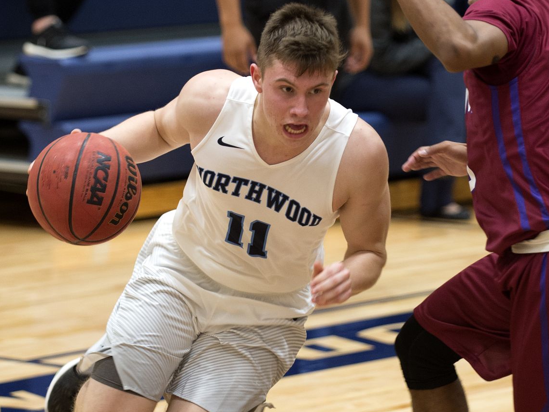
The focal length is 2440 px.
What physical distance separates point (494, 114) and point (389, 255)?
22.9ft

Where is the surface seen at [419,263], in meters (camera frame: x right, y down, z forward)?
(0.74, 0.29, 12.38)

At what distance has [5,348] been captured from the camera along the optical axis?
379 inches

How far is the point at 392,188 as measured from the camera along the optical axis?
15030 mm

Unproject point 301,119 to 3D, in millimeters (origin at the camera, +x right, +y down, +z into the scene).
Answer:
(67, -214, 6042)

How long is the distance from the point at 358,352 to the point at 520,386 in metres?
4.06

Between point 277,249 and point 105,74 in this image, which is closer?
point 277,249

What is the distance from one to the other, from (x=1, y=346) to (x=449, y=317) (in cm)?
392

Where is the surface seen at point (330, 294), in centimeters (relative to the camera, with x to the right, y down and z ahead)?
(13, 20, 544)

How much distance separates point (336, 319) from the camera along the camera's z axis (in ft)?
35.0

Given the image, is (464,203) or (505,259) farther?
(464,203)

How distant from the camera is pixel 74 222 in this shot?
6481 mm

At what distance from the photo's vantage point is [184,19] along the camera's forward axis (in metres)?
16.0

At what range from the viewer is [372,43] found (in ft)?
45.9

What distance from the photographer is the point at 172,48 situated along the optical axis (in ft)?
46.3

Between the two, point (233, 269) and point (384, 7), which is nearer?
point (233, 269)

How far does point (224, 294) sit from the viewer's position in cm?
645

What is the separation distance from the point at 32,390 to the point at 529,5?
11.7 feet

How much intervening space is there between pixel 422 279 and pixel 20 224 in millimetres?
3157

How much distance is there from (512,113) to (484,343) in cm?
69

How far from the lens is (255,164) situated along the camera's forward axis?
6.35 m
